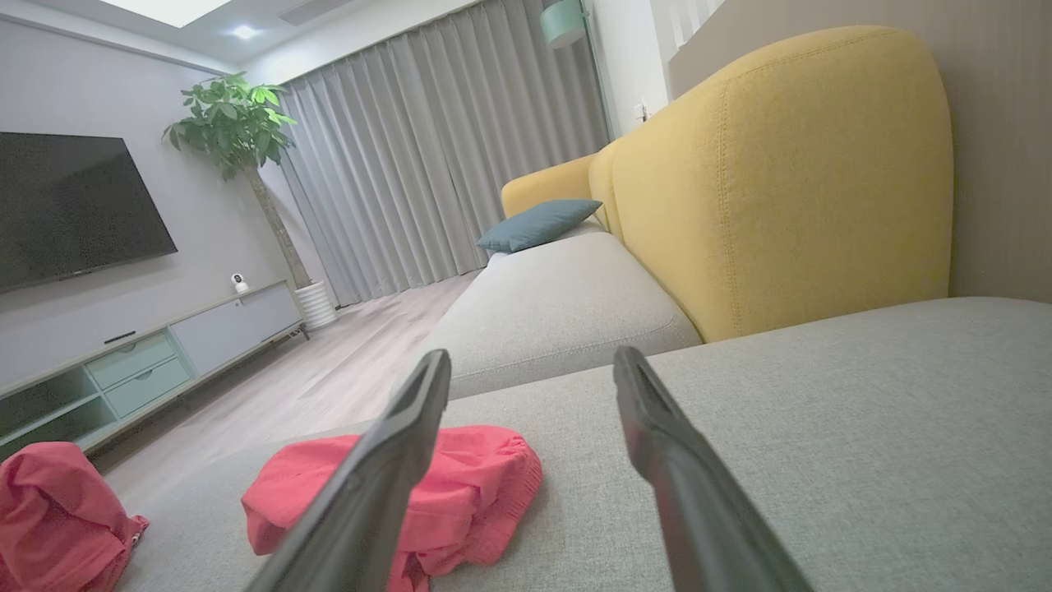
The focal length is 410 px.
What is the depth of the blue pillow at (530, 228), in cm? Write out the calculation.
True span ≈ 51.3 cm
Opposite edges: (488, 248), (593, 200)
Apparent span = √((593 − 488)² + (248 − 200)²) = 115 px
Depth = focal length × true span / apparent span = 410 × 51.3 / 115 = 182.9 cm
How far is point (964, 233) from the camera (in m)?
0.49
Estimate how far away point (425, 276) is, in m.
3.95
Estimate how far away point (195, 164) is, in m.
2.82
